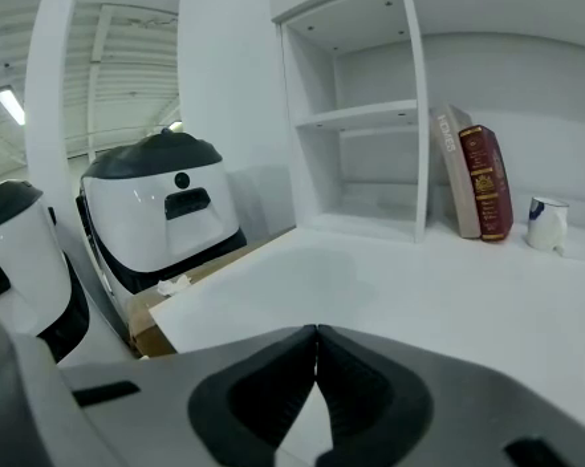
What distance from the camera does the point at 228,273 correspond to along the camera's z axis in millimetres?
343

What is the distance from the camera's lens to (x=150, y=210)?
0.57 m

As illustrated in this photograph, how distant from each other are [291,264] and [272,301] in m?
0.10

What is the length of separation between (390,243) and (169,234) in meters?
0.66

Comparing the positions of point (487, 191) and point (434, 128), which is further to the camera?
point (434, 128)

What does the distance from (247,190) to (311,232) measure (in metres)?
0.66

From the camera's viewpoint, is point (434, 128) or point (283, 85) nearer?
point (434, 128)

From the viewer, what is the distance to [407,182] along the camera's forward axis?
20.58 inches

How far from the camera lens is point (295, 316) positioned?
229 millimetres

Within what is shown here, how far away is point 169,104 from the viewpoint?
3.67m

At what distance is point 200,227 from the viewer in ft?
2.37

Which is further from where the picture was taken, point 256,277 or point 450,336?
point 256,277

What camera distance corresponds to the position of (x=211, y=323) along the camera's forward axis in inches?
9.14

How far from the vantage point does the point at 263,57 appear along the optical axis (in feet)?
2.23

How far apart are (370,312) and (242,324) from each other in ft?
0.50

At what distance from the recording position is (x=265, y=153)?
855 millimetres

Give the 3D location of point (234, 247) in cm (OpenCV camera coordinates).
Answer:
(-25.4, 6.1, 86.5)

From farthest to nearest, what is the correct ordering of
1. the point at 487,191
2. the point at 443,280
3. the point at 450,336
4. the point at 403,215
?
1. the point at 403,215
2. the point at 487,191
3. the point at 443,280
4. the point at 450,336

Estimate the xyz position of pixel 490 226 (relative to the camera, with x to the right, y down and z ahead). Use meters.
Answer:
(0.381, -0.011, 0.281)

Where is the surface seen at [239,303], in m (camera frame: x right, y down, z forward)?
(-0.073, 0.094, 0.264)

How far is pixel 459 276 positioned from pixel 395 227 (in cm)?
20.0

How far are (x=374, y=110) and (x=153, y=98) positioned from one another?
479.7 centimetres

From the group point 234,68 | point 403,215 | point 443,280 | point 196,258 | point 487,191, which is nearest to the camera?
point 443,280
